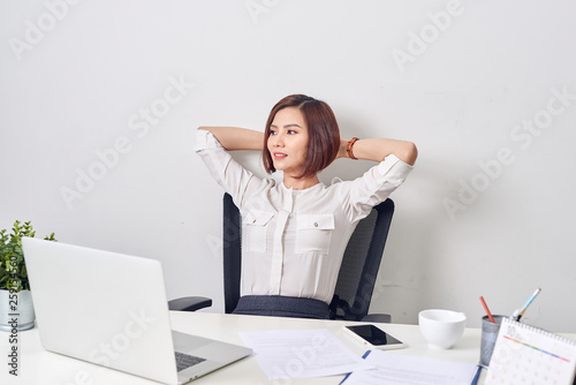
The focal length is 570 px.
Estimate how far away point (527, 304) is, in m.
1.104
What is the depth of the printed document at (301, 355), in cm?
123.5
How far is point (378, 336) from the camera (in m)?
1.346
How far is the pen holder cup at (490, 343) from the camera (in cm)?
119.9
